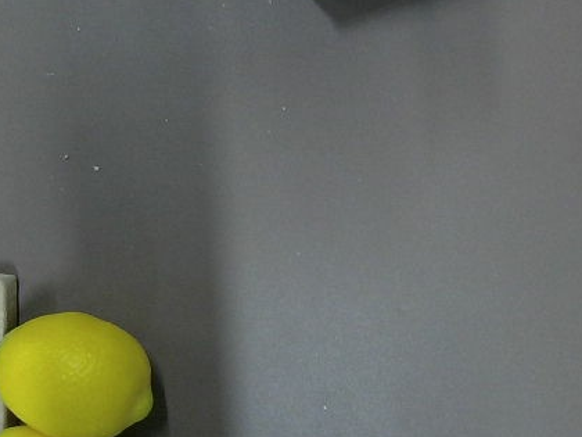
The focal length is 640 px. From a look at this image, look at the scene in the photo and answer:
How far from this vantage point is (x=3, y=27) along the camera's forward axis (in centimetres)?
38.6

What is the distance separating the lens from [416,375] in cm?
39.4

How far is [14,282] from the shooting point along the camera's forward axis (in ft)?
1.303

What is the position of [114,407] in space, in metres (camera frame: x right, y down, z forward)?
(-0.095, 0.102, 0.355)

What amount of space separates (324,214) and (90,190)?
0.144 m

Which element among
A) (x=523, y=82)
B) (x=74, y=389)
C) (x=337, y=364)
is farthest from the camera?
(x=337, y=364)

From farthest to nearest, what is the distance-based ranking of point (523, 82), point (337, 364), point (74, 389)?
1. point (337, 364)
2. point (523, 82)
3. point (74, 389)

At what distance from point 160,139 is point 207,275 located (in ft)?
0.287

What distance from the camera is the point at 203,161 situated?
387mm

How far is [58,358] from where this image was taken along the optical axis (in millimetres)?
349

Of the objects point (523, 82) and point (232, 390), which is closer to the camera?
point (523, 82)

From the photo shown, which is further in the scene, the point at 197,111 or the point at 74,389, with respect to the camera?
the point at 197,111

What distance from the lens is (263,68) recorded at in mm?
379

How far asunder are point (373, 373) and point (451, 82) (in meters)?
0.181

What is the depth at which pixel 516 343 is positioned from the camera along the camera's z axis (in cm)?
38.8

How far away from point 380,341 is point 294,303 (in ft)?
0.188

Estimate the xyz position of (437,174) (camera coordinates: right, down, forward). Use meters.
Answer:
(0.087, -0.026, 0.379)

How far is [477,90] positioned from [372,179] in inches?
3.19

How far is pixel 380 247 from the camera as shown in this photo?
0.386 m

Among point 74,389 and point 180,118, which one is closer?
point 74,389

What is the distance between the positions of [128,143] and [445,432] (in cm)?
26.1

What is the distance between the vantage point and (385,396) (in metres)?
0.396

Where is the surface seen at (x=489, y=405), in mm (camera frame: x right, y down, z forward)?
(121, 113, 393)
